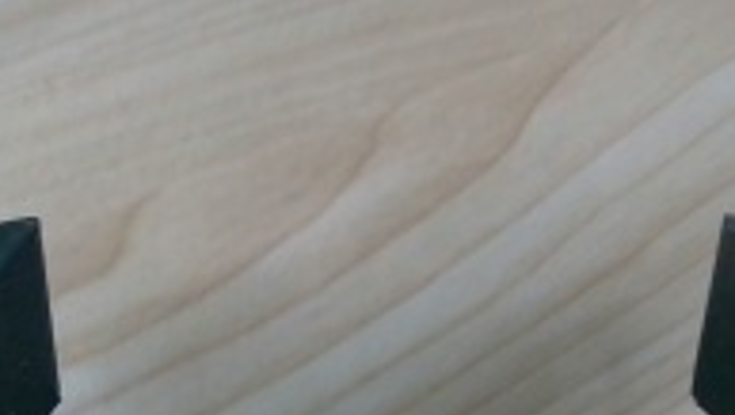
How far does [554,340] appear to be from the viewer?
0.560 ft

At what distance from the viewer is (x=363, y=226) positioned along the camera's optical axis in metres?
0.184

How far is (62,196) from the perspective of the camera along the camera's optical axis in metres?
0.186

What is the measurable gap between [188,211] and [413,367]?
0.201ft

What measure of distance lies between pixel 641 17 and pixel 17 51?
0.526 ft

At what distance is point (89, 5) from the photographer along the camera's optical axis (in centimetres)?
21.9

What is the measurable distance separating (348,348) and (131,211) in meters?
0.059

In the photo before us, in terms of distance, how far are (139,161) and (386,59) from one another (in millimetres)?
67

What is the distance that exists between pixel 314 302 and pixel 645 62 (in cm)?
10.4

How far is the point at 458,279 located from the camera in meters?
0.178

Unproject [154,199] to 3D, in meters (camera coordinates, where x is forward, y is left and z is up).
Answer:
(0.186, 0.049, 0.002)

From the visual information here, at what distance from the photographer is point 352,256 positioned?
0.589 ft

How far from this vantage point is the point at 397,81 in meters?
0.207

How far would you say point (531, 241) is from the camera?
7.21 inches

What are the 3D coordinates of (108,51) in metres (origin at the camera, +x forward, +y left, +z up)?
(0.210, 0.067, 0.040)

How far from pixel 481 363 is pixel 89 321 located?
0.268 ft

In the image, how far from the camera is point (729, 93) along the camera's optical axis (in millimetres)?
206

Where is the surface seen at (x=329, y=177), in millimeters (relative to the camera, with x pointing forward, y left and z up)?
(191, 9, 7)
